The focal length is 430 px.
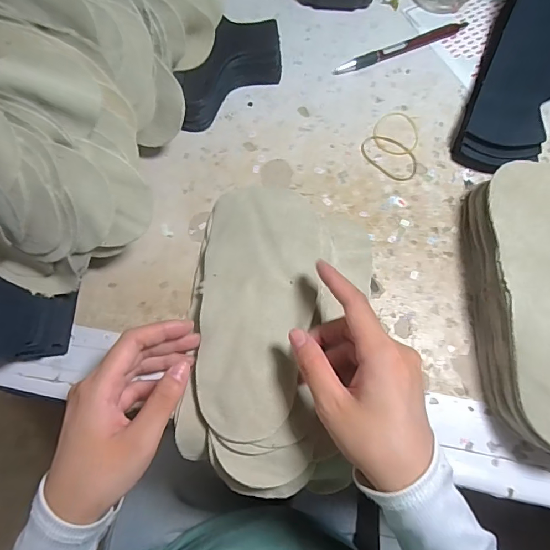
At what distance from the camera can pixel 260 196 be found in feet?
1.222

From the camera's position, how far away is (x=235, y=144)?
0.400 metres

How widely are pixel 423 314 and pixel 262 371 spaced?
0.455 ft

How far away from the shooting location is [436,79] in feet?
1.386

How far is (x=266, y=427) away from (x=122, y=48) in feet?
0.929

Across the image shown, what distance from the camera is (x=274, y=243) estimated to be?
346 mm

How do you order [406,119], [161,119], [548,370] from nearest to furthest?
[548,370] < [161,119] < [406,119]

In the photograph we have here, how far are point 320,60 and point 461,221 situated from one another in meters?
0.215

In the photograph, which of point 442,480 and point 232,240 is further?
point 232,240

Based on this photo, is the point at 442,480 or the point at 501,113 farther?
the point at 501,113

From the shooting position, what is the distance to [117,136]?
298 millimetres

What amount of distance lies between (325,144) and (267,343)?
0.199 metres

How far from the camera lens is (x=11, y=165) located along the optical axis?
264 millimetres

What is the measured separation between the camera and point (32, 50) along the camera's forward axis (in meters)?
0.275

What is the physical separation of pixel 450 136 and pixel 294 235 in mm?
185

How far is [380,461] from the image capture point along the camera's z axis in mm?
235

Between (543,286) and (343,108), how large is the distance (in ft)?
0.774

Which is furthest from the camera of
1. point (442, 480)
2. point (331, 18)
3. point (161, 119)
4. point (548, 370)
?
point (331, 18)

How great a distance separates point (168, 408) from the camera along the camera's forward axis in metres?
0.265

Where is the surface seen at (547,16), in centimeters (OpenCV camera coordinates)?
(24.7, -23.5, 38.7)

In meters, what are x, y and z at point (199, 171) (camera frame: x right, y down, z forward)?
(-0.069, -0.095, 0.392)

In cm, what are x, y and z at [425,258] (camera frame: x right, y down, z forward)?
(12.7, -1.4, 36.1)
